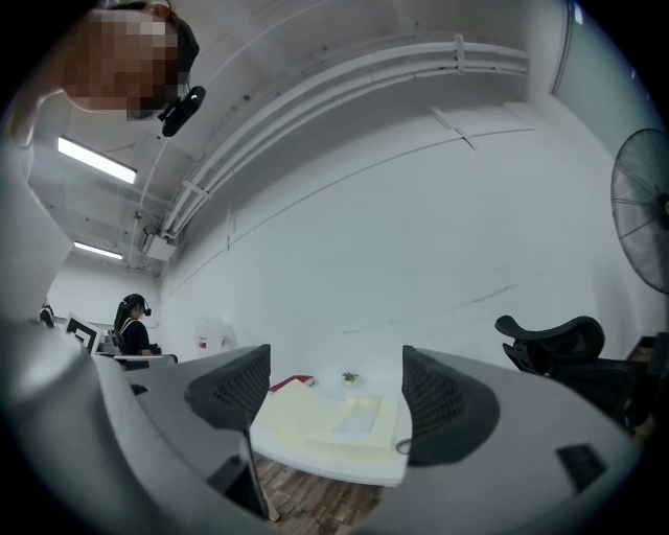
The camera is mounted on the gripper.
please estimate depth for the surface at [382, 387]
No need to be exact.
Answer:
0.67 meters
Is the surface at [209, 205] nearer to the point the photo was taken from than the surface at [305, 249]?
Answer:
no
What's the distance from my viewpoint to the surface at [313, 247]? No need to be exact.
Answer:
1.13 meters
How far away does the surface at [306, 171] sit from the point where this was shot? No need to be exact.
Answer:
1.38 meters
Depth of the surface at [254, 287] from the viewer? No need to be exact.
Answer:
1.30 meters
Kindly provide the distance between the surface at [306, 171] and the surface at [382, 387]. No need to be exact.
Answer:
1.78 meters
